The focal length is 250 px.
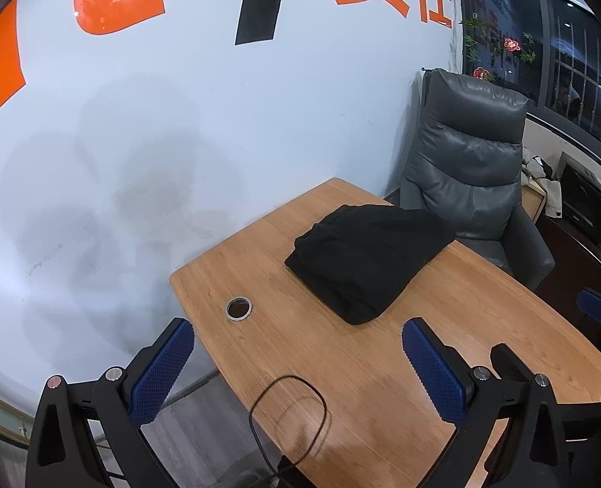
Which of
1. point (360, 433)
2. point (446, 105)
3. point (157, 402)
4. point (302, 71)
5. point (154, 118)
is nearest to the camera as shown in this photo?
point (157, 402)

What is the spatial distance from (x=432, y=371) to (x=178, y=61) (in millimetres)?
648

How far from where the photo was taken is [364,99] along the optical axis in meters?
0.847

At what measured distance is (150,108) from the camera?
423mm

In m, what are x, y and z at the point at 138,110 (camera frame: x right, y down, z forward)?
(-0.349, -0.290, 0.407)

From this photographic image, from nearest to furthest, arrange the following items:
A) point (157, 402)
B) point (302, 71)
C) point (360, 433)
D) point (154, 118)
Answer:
point (157, 402)
point (360, 433)
point (154, 118)
point (302, 71)

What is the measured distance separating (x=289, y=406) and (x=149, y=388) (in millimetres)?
391

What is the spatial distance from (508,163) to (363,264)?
3.507ft

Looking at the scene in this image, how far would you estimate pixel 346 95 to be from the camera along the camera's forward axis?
0.782 metres

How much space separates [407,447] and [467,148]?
1.209m

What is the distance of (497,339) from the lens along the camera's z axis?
0.388 meters

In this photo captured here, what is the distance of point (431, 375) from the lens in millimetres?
77

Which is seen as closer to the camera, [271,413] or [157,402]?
[157,402]

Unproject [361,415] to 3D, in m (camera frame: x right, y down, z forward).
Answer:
(0.104, 0.290, 0.348)

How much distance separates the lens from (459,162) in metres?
1.000

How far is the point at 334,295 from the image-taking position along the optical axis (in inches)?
20.63

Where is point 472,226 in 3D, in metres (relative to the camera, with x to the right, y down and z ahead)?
(0.846, -0.091, 1.028)

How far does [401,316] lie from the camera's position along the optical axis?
0.480m

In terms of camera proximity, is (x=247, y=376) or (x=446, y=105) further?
(x=446, y=105)

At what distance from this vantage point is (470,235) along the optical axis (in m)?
1.046

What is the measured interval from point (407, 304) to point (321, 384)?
248mm

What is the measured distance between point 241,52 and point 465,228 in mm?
1173

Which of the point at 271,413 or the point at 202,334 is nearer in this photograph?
the point at 271,413
